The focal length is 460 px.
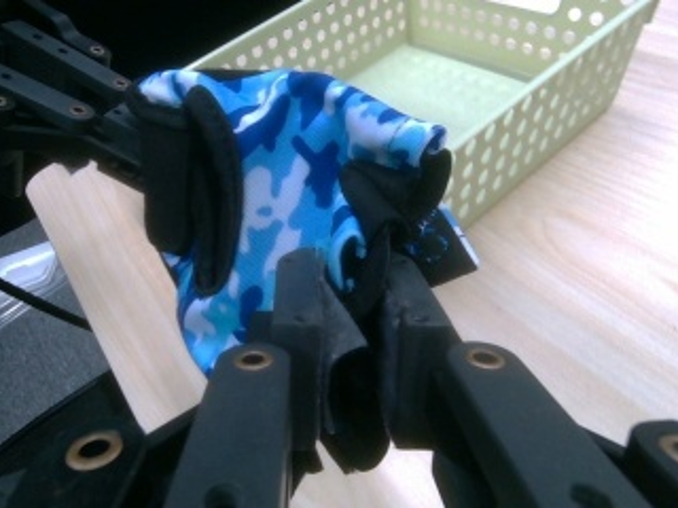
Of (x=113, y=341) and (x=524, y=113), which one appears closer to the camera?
(x=524, y=113)

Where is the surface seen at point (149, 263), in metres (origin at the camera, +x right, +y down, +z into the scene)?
(-0.136, 0.007, 0.320)

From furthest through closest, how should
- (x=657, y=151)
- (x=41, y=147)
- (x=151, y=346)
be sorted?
(x=657, y=151), (x=151, y=346), (x=41, y=147)

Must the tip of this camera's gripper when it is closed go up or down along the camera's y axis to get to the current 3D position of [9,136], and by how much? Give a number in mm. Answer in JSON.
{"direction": "up", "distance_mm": 43}

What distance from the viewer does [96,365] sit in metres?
1.012

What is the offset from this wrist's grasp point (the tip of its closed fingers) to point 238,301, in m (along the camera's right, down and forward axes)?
(-0.026, 0.006, 0.009)

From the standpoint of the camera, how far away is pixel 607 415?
0.706ft

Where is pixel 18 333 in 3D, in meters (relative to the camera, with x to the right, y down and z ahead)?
(-0.816, 0.202, 1.096)

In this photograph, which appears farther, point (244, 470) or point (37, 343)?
point (37, 343)

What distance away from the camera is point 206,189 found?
4.81 inches

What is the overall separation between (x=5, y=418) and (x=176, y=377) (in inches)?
39.33

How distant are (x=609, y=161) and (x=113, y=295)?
1.120 ft

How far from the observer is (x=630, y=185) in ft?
0.972

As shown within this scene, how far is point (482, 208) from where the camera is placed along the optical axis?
288mm

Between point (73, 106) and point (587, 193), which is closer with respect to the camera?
point (73, 106)

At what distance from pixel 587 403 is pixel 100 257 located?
32.1 cm

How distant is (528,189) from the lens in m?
0.307

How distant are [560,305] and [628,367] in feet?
0.134

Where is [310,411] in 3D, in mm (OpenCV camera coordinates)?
(-5, 25, 73)

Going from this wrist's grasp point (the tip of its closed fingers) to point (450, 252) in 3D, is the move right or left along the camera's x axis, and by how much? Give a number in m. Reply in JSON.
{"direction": "right", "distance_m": 0.025}

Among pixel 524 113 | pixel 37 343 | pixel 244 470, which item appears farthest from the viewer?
pixel 37 343

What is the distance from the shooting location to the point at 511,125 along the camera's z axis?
24.8 centimetres

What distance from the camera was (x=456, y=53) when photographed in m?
0.418

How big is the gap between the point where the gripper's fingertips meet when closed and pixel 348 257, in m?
0.022

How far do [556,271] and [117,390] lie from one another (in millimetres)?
370

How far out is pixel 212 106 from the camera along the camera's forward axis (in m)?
0.108

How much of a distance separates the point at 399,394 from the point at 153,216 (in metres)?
0.105
